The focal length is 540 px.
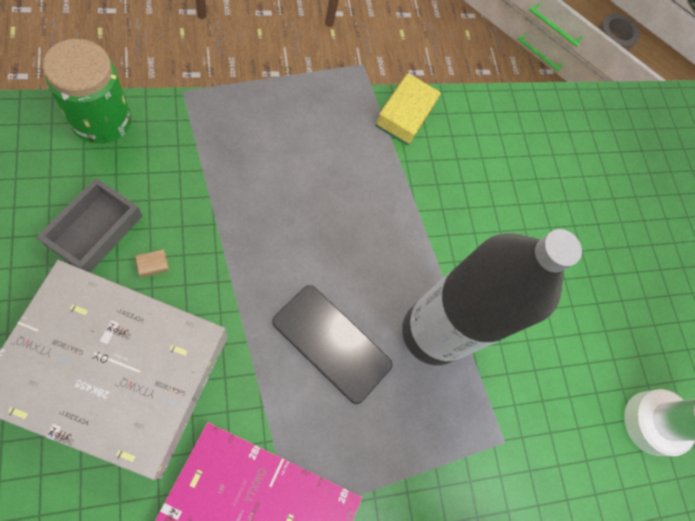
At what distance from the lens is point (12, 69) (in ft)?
4.703

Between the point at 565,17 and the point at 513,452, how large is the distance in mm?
1261

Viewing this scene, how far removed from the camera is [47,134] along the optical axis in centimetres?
70.5

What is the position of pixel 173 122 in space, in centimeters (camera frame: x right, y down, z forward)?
(-23.9, -19.0, 74.2)

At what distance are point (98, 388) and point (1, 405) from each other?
0.091m

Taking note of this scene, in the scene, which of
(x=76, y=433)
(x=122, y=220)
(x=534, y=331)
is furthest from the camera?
(x=534, y=331)

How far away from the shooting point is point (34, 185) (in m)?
0.680

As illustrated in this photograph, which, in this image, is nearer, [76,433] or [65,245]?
[76,433]

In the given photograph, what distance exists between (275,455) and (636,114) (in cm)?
77.4

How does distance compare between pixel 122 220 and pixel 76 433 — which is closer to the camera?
pixel 76 433

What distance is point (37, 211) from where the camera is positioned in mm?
669

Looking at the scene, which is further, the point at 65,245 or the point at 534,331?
the point at 534,331

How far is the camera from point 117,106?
66.9cm

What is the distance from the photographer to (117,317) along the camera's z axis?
0.587 meters

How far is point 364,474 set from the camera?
24.86 inches

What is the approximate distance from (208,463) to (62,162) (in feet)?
1.383

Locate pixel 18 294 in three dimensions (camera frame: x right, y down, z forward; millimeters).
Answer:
(-385, 40, 633)

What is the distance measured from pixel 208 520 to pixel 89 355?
8.46 inches

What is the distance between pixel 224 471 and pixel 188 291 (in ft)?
0.709

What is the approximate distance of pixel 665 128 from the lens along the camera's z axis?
889mm

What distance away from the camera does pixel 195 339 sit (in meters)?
0.593

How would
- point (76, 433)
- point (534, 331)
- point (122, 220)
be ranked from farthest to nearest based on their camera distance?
point (534, 331), point (122, 220), point (76, 433)

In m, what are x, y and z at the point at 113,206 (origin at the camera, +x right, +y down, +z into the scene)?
(-0.296, -0.069, 0.685)
